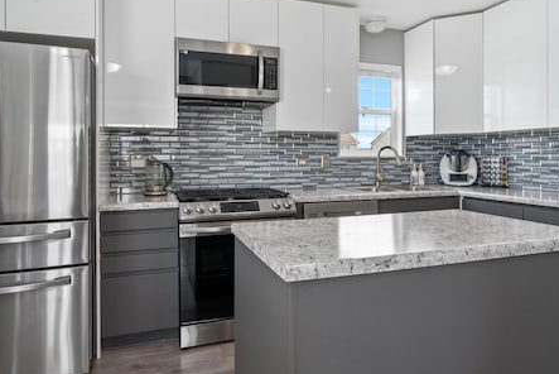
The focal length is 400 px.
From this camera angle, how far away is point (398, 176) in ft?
13.1

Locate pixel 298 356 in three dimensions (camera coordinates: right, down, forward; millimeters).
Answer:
(47, 416, 1000)

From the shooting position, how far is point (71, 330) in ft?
7.17

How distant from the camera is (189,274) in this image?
263cm

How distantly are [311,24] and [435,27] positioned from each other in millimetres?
1198

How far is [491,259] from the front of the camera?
119 centimetres

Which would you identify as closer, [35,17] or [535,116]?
[35,17]

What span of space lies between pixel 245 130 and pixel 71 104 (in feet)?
4.91

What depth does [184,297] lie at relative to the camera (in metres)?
2.63

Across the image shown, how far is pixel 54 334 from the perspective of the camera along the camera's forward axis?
7.04ft

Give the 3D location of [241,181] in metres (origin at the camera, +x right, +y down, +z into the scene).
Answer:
(-0.32, -0.05, 3.39)

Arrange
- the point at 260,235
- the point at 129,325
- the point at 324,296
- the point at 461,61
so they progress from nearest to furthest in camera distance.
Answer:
1. the point at 324,296
2. the point at 260,235
3. the point at 129,325
4. the point at 461,61

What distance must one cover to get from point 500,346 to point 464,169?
2.97 metres

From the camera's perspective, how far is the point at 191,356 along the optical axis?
99.1 inches

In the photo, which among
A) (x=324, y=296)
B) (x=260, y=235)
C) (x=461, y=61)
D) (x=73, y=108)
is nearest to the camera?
(x=324, y=296)

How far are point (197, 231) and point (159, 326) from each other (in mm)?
659

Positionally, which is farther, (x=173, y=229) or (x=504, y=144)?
(x=504, y=144)

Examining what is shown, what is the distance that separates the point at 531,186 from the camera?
3442mm

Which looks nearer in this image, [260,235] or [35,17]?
[260,235]

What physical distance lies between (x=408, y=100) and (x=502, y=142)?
3.10 feet

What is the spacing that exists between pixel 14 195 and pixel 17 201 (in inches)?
1.3

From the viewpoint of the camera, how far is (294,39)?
3129mm

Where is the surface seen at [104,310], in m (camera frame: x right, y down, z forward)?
(-1.09, 0.76, 2.52)
